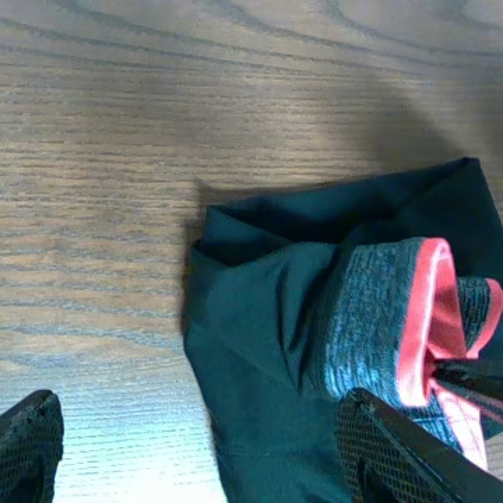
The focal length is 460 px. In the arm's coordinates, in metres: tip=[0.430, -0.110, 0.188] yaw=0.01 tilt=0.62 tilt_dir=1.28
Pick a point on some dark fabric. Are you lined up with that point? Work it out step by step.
Dark fabric: pixel (277, 238)
Where the gripper would land if it went straight down: (134, 344)
Gap right in the picture ~ 0.078 m
Gap up in the picture ~ 0.064 m
Picture right, in the arm's axes = (cos(yaw), sin(yaw)) = (cos(0.01), sin(0.01)) = (1.000, 0.010)
Picture up, in the arm's axes = (-sin(yaw), cos(yaw)) = (-0.010, 1.000)
Move = gap right * picture right + gap up * picture up = 0.078 * (1.000, 0.010) + 0.064 * (-0.010, 1.000) = (0.077, 0.065) m
Target = tip + move = (0.430, -0.110) + (0.077, 0.065) = (0.507, -0.045) m
Distance to move = sqrt(0.077**2 + 0.065**2) = 0.101 m
Lined up (within 0.02 m)? 0.101 >= 0.02, so no
